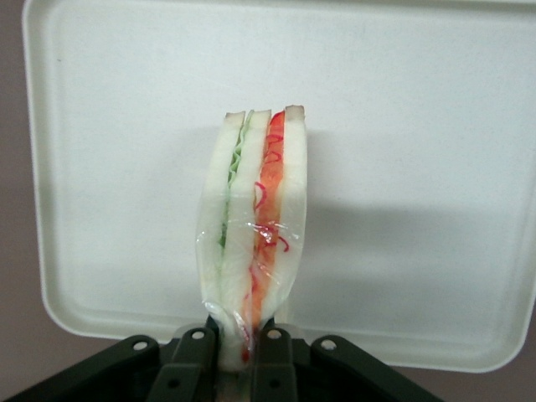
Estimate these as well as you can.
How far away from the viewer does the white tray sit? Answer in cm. 24.8
